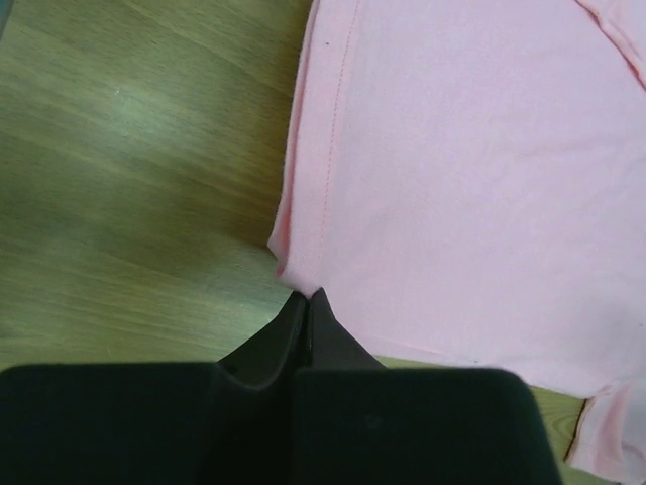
**Pixel (260, 263) farther than pixel (74, 303) by in meters?**
0.033

**Pixel (319, 440) — depth in meters?**
0.031

**What's the distance from my viewpoint to pixel (317, 159) in meters?**
0.198

**Find the depth of pixel (349, 185). I need it in meters.**
0.218

**Report the depth value at pixel (382, 317). I need it in meters.**
0.247

